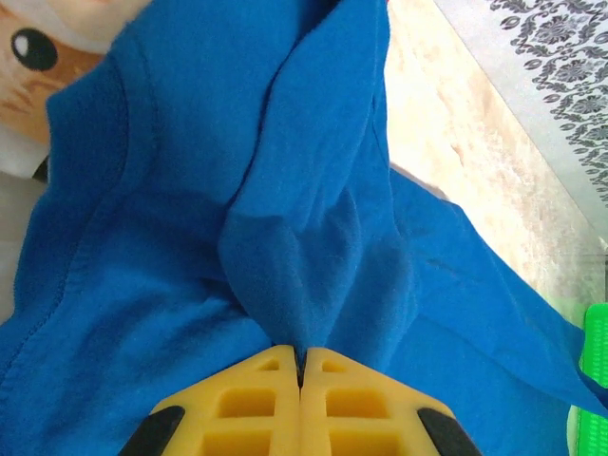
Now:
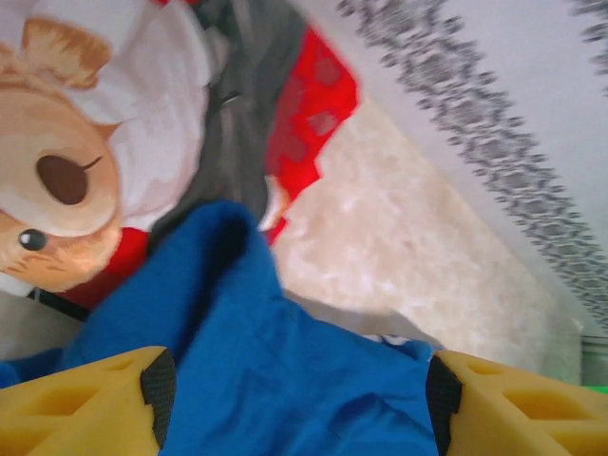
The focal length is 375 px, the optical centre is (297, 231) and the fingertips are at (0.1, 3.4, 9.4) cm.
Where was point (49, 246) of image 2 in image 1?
[60, 65]
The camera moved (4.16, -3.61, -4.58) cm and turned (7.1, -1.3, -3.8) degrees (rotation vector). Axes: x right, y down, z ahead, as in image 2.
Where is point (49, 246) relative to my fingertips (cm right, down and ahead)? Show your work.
Same point in image 1: (60, 65)
Lens distortion: small
Corrected for the turn = (60, 65) rotated by (-7.1, 1.3, 3.8) degrees = (92, 106)
Shift in y = 106 - 246 = -140 px
Pixels from centre = 106 - 231 = -125 px
Depth = (focal length * move down - pixels from centre * move ahead) / shift = (375 * (-3.61) - (-125) * (-4.58)) / (-140) = (-1353.75 - 572.5) / (-140) = -1926.25 / (-140) = 13.8 cm
Right of the camera: about -9.3 cm
Down from the camera: about 0.6 cm
Offset = (right, down, depth) - fingertips = (-9.3, 0.6, 13.8) - (0.1, 3.4, 9.4) = (-9.4, -2.8, 4.4) cm
Between the fingers? no
